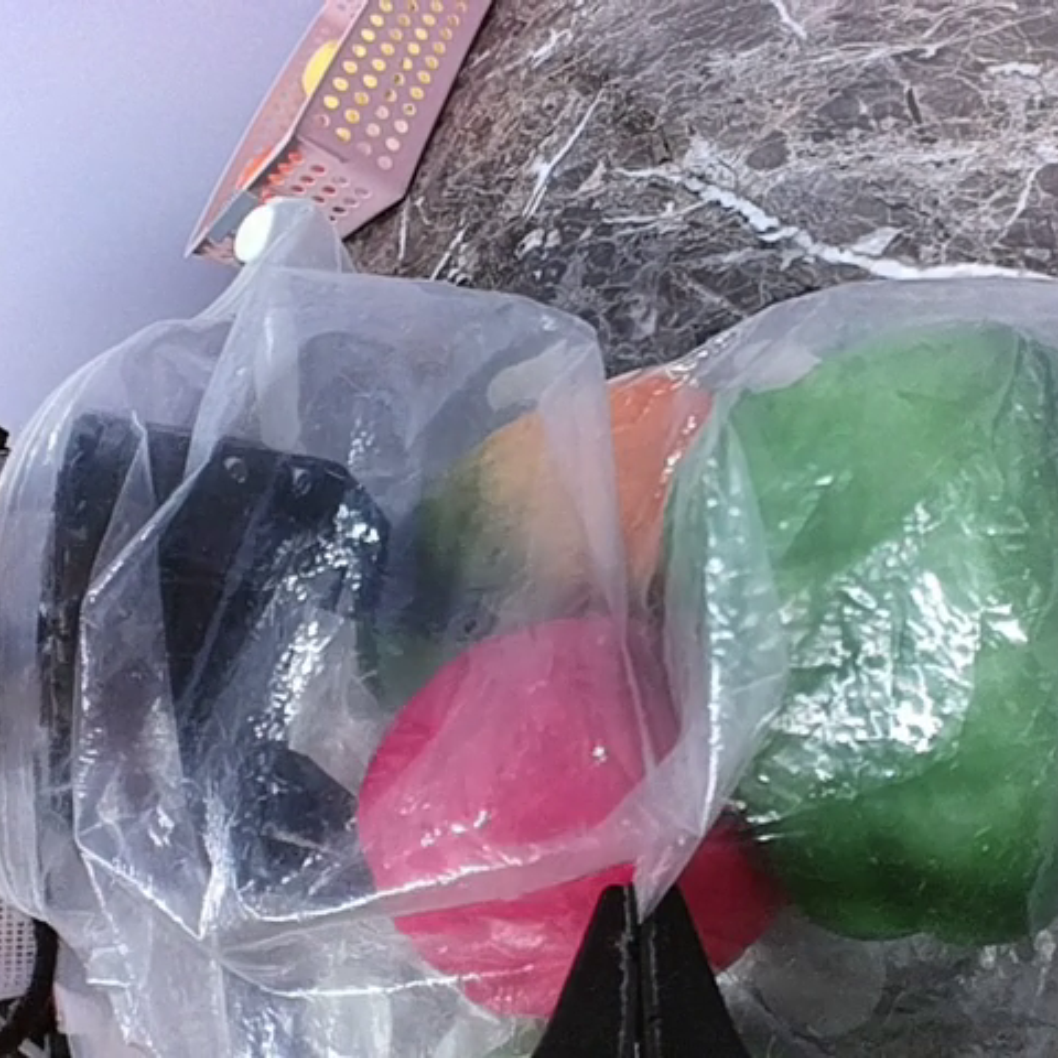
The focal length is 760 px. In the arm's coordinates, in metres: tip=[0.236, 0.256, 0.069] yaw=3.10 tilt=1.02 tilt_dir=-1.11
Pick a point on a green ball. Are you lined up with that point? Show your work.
Green ball: at (924, 640)
Spot straight below the gripper: (833, 880)
Gap right in the picture ≈ 0.043 m
Gap up in the picture ≈ 0.031 m
Picture right, in the arm's axes = (cos(yaw), sin(yaw)) = (cos(3.10), sin(3.10)) = (-0.999, 0.042)
Picture up, in the arm's axes = (-sin(yaw), cos(yaw)) = (-0.042, -0.999)
Move = gap right × picture right + gap up × picture up = 0.043 × (-0.999, 0.042) + 0.031 × (-0.042, -0.999) = (-0.044, -0.029) m
Goal = tip + move = (0.236, 0.256) + (-0.044, -0.029) = (0.192, 0.227) m
Distance to move = √((-0.044)² + (-0.029)²) = 0.053 m
Lined up (within 0.02 m)? 0.053 ≥ 0.02, so no
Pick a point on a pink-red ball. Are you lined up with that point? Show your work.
Pink-red ball: at (516, 794)
Spot straight below the gripper: (833, 880)
Gap right in the picture ≈ -0.010 m
Gap up in the picture ≈ 0.017 m
Picture right, in the arm's axes = (cos(yaw), sin(yaw)) = (cos(3.10), sin(3.10)) = (-0.999, 0.042)
Picture up, in the arm's axes = (-sin(yaw), cos(yaw)) = (-0.042, -0.999)
Move = gap right × picture right + gap up × picture up = -0.010 × (-0.999, 0.042) + 0.017 × (-0.042, -0.999) = (0.009, -0.017) m
Goal = tip + move = (0.236, 0.256) + (0.009, -0.017) = (0.245, 0.239) m
Distance to move = √(0.009² + (-0.017)²) = 0.019 m
Lined up (within 0.02 m)? 0.019 < 0.02, so yes
